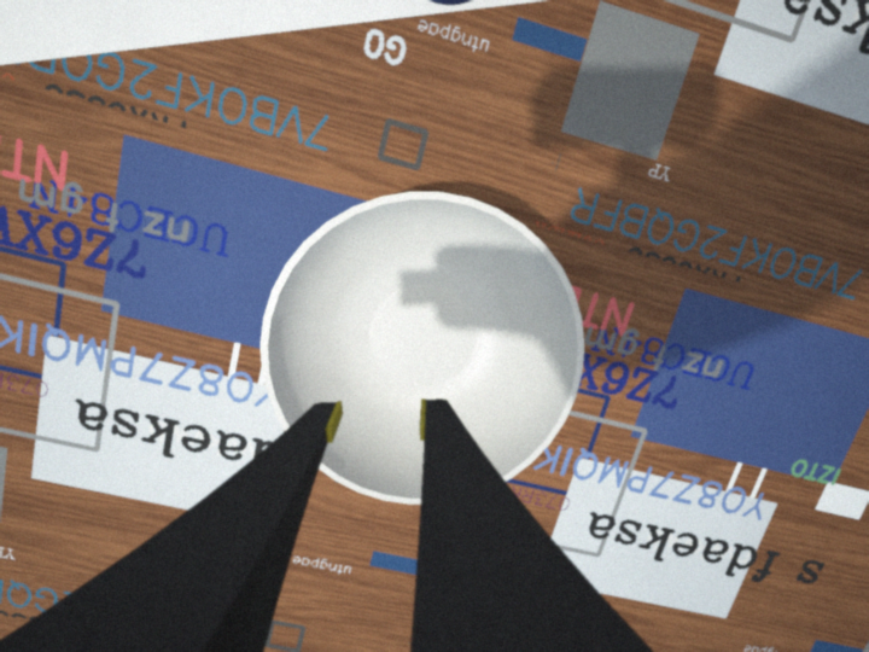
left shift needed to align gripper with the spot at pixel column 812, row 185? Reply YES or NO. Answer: NO
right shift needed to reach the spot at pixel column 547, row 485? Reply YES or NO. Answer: YES
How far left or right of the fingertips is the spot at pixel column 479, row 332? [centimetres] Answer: 3.9 cm right
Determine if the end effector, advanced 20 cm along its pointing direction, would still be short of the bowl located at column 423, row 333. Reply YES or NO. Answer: NO
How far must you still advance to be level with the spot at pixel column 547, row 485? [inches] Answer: ~4.9 in
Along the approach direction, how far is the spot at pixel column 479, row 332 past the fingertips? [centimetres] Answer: ~13.2 cm
